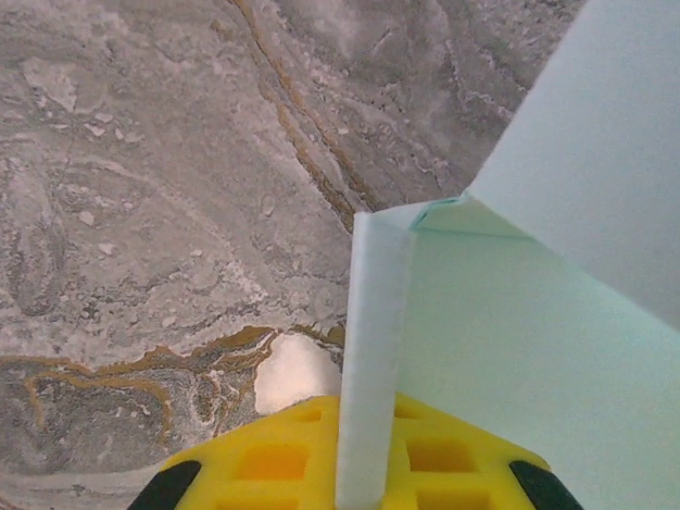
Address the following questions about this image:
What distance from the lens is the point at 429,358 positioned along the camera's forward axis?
0.322ft

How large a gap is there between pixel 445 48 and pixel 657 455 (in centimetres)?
11.4

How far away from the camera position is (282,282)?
0.299 ft

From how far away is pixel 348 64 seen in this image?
0.289 feet

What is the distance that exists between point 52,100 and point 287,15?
0.05 metres

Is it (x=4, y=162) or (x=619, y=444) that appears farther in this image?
(x=619, y=444)

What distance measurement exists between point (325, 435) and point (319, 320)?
28mm

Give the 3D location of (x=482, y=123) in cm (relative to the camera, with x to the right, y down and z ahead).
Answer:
(3.1, -2.9, 9.3)

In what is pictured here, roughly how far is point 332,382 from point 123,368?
4.4 cm

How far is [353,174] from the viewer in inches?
3.57

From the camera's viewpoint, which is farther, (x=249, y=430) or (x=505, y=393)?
(x=505, y=393)

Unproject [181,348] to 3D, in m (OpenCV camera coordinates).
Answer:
(-0.033, 0.020, 0.090)

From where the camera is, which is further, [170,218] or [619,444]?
[619,444]

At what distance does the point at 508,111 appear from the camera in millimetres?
94

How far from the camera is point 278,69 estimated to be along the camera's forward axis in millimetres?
86

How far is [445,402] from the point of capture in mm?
101

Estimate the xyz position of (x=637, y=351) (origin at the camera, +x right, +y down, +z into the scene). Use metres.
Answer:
(0.073, 0.024, 0.103)

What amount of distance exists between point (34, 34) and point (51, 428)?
0.255 feet

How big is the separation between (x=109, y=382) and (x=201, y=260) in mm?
32

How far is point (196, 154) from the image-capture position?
0.09 meters

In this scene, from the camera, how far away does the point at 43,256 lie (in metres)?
0.08
